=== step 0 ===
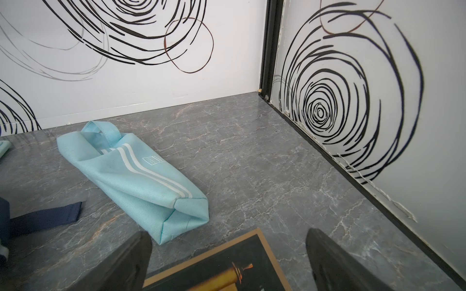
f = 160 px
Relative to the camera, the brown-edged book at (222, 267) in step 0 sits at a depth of 15.8 cm.
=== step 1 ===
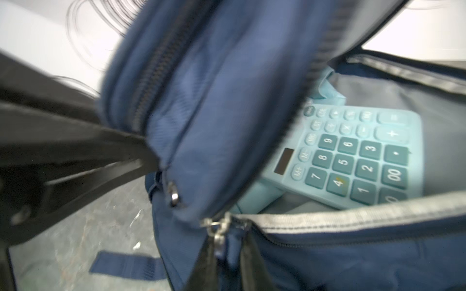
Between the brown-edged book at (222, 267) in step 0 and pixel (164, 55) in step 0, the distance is 43.7 cm.
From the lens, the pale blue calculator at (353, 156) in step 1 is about 15.3 cm away.
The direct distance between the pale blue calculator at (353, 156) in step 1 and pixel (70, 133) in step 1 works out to 20.1 cm.
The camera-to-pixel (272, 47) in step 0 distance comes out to 44.7 cm.
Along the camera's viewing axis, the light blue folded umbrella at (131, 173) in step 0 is 18.6 cm out.
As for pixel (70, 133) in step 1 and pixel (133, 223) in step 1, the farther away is pixel (133, 223) in step 1.
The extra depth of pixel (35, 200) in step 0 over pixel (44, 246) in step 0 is 4.8 cm.
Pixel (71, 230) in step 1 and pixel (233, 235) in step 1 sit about 36.2 cm from each other.
